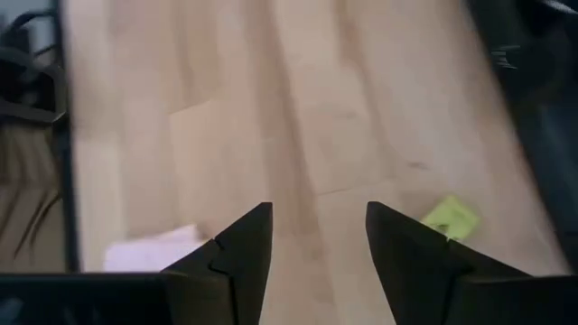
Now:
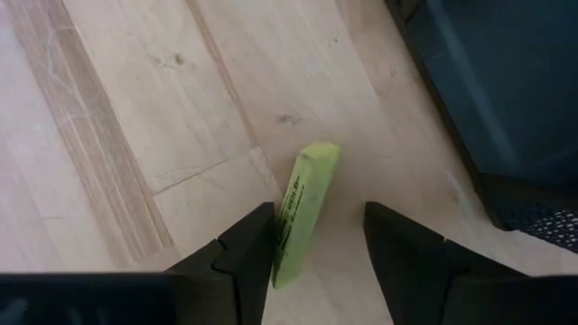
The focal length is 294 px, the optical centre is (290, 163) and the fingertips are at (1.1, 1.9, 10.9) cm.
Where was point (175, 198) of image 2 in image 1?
[329, 200]
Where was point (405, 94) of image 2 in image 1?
[509, 166]
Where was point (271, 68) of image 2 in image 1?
[415, 134]
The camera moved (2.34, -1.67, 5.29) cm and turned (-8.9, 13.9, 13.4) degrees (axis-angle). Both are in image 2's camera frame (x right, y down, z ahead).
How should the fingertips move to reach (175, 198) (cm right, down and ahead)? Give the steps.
Same point in image 1: (329, 200)
Lens distortion: small
Corrected for the turn = (329, 200) rotated by (8.9, -13.9, -13.4) degrees = (260, 153)
Parallax in x = 260 - 175 = 85 px
Pixels from centre = 260 - 290 = -30 px
Depth = (focal length · move right - pixels from centre · move ahead) / parallax = (294 · 2.34 - (-30) · 5.29) / 85 = (687.96 - (-158.7)) / 85 = 846.66 / 85 = 10.0 cm
Right of the camera = (x - centre x) · depth / focal length = (175 - 290) · 10.0 / 294 = -3.9 cm
Down from the camera = (y - centre y) · depth / focal length = (198 - 163) · 10.0 / 294 = 1.2 cm
Offset = (right, down, depth) - fingertips = (-3.9, 1.2, 10.0) - (1.1, 1.9, 10.9) = (-5.0, -0.7, -0.9) cm
Would the fingertips close on that exact spot? maybe
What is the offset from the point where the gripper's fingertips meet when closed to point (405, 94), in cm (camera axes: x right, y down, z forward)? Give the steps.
Same point in image 1: (509, 166)
Lens distortion: small
Corrected for the turn = (509, 166) rotated by (8.9, -13.9, -13.4) degrees = (408, 85)
Parallax in y = 85 - 94 = -9 px, too small to triangulate
Depth by eye ≈ 9.1 cm
Right of the camera = (x - centre x) · depth / focal length = (405 - 290) · 9.1 / 294 = 3.6 cm
Down from the camera = (y - centre y) · depth / focal length = (94 - 163) · 9.1 / 294 = -2.1 cm
Offset = (right, down, depth) - fingertips = (3.6, -2.1, 9.1) - (1.1, 1.9, 10.9) = (2.5, -4.0, -1.8) cm
Would the fingertips close on that exact spot? no
